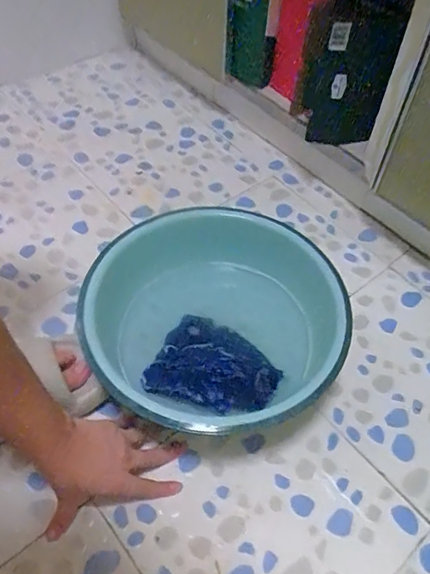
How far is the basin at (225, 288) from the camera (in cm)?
65.8
